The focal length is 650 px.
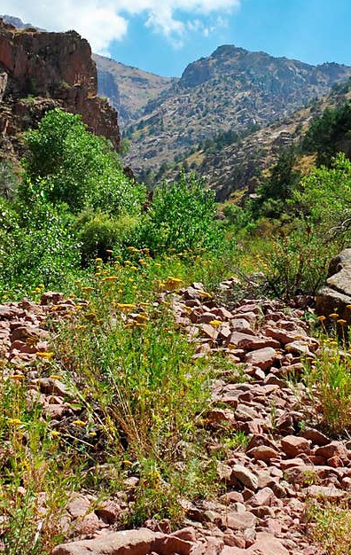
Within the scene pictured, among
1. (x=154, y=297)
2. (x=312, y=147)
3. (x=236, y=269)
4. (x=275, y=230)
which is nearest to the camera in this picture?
(x=154, y=297)

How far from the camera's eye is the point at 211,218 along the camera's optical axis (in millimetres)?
12192

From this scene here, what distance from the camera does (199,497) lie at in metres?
3.18

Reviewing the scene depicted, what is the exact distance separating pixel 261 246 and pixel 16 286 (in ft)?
10.7

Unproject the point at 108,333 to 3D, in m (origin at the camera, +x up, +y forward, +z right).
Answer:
(-0.35, 4.09, -0.42)

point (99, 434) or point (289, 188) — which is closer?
point (99, 434)

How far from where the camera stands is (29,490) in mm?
2808

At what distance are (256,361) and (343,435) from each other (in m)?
1.05

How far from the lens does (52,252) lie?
9974 mm

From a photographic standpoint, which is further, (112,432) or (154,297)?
(154,297)

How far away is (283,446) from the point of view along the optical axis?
12.2 ft

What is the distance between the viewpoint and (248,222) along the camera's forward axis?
16.3 meters

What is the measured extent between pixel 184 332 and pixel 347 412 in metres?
1.38

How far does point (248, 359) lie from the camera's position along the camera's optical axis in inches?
192

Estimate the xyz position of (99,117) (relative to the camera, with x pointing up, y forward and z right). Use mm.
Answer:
(17959, 72679, -8470)

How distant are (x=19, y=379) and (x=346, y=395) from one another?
1.95m

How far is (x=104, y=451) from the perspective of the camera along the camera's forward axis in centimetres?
349

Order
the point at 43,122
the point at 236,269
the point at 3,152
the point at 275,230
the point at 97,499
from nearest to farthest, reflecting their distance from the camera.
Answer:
the point at 97,499 → the point at 236,269 → the point at 275,230 → the point at 43,122 → the point at 3,152

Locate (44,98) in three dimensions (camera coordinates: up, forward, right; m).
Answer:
(17.61, 63.95, -12.86)

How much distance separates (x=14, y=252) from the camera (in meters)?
10.2

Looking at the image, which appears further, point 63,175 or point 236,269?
point 63,175

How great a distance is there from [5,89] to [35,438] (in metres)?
63.7

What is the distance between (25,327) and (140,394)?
2111 mm
